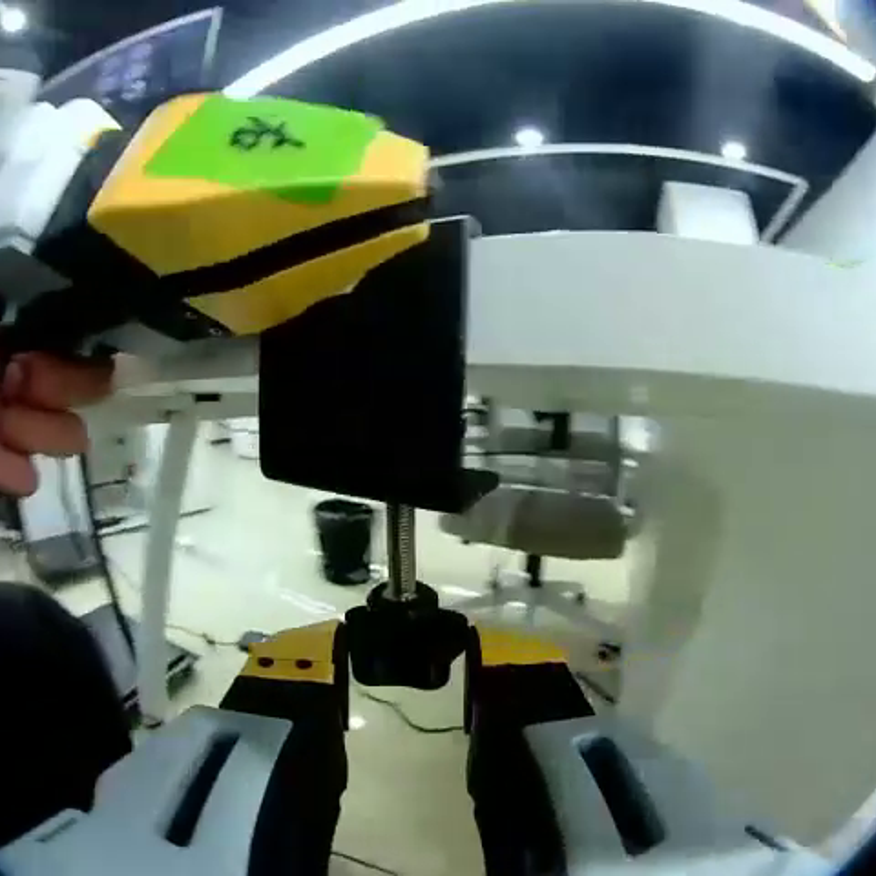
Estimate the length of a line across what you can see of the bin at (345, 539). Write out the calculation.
Actual size ~ 19.8 cm
Edge pixels: (318, 542), (371, 542)
Size in pixels = 371 - 318 = 53 px
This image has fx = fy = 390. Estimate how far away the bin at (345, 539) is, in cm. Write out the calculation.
Depth = focal length * actual size / size in pixels = 390 * 19.8 / 53 = 145.7 cm
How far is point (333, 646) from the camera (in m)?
0.087
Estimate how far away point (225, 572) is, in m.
1.395
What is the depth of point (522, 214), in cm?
338.8
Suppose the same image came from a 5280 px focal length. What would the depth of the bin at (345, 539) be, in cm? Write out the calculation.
Depth = focal length * actual size / size in pixels = 5280 * 19.8 / 53 = 1972.5 cm
